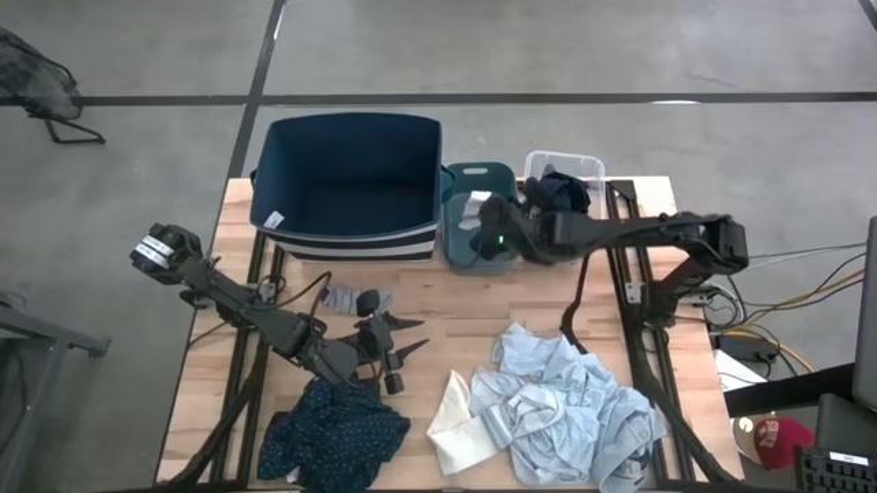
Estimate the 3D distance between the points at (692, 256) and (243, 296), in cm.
70.9
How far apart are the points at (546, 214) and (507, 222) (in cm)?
8.1
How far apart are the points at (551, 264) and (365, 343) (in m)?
0.356
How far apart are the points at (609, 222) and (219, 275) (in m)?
0.626
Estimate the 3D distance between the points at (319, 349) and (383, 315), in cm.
15.5
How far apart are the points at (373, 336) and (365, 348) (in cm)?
3.8
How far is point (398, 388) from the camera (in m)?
0.720
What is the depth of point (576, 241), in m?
0.717
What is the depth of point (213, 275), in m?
0.671
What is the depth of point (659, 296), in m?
0.878
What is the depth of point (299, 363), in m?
0.683
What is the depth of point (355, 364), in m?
0.734
